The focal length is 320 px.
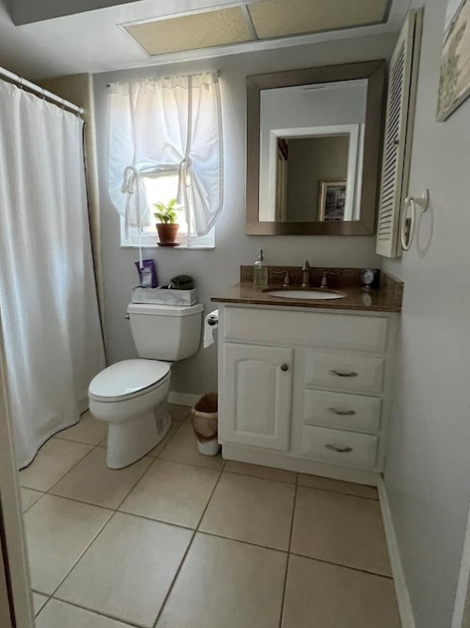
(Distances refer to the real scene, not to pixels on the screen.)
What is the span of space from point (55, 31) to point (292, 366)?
6.41 feet

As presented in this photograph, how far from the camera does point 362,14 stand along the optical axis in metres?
1.39

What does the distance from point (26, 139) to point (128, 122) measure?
60cm

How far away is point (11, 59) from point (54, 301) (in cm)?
139

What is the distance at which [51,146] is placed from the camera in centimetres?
174

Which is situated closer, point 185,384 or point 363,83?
point 363,83

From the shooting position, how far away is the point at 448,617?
29.2 inches

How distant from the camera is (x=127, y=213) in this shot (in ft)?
6.53

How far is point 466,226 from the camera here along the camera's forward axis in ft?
2.38

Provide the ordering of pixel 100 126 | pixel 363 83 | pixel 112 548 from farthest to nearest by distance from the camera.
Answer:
pixel 100 126
pixel 363 83
pixel 112 548

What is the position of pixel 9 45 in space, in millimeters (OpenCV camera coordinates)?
(-1174, -1401, 1555)

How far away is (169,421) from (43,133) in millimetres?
1802

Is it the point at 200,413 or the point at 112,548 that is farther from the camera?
the point at 200,413

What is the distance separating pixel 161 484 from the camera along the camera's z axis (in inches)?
62.4

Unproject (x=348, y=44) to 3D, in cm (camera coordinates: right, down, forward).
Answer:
(58, -140, 158)

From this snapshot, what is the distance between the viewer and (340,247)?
1.83 m

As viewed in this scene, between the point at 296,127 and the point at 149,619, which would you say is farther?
the point at 296,127

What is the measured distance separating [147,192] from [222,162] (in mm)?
518

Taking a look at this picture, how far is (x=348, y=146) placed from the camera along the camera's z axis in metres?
1.69

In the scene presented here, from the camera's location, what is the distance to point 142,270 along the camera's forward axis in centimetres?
203

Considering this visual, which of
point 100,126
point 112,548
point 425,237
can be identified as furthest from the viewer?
point 100,126

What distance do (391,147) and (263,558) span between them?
178 centimetres

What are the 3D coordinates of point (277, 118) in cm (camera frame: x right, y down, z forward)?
(24, -110, 174)
